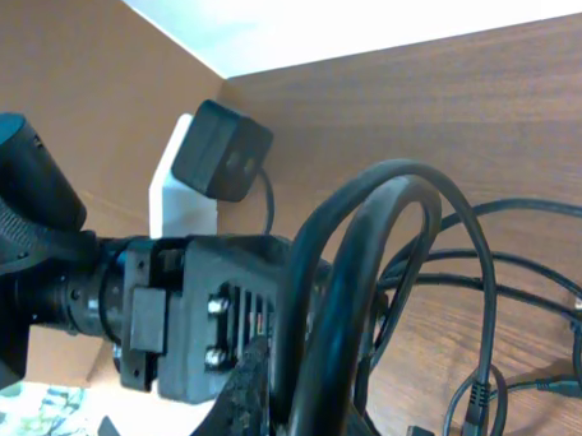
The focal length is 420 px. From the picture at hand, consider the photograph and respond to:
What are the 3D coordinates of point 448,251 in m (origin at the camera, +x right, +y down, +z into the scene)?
(0.180, 0.039, 0.472)

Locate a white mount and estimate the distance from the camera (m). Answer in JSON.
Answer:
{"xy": [186, 216], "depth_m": 0.207}

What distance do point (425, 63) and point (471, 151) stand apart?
0.19m

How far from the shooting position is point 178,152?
20.1cm

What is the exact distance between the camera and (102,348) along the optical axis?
95.5 cm

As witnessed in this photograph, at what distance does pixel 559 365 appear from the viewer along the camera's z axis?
36.6cm

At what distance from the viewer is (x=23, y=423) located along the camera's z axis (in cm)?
234.0

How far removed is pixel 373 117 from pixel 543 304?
1.208 ft

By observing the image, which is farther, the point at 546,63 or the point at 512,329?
the point at 546,63

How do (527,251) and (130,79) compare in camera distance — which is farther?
(130,79)

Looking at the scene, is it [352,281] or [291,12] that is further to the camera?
[291,12]

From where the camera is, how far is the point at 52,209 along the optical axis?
0.658 feet

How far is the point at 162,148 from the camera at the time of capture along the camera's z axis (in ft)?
3.27

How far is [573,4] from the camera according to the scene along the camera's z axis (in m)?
0.48

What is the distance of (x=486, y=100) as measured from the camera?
1.713 ft

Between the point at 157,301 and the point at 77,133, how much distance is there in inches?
32.65

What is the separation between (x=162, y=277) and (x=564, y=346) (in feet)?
1.21

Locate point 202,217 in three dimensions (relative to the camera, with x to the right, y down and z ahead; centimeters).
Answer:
(-4.5, 0.0, 21.3)
